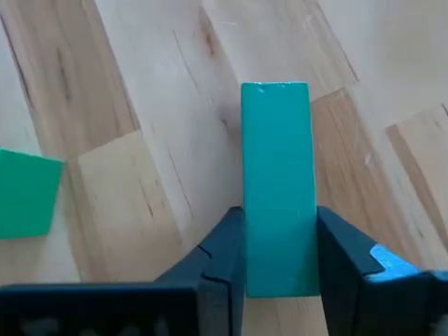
End to end, the green block seen at <281, 206> spans about three inches.
The green block seen at <281, 206> is approximately one inch in width.
Relative to the camera, the green block seen at <281, 206> sits at a depth of four inches.
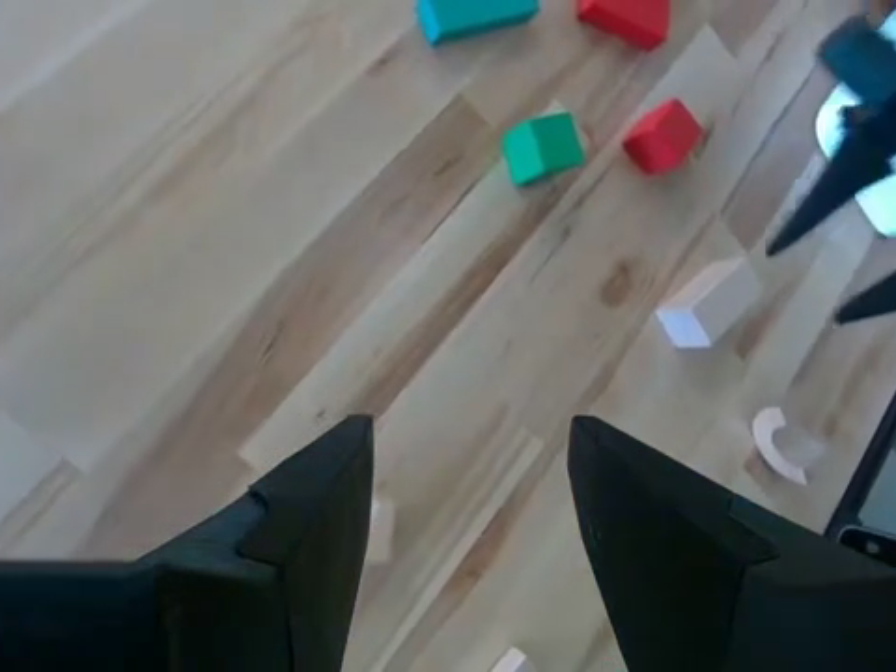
Relative to the camera, the green block seen at <544, 150> sits at a depth of thirteen inches.
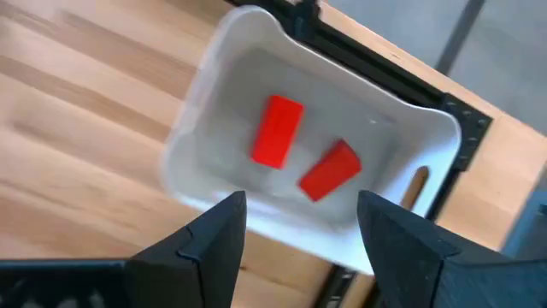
Relative to the camera, the red block seen at <337, 167> sits at a depth of eleven inches.
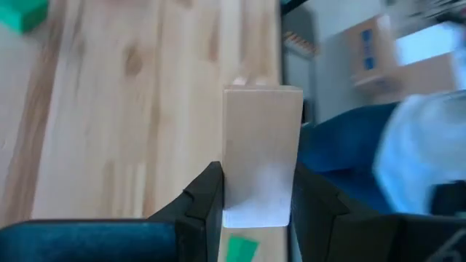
Relative to the camera, the green block seen at <23, 13> sits at a depth of seven inches.
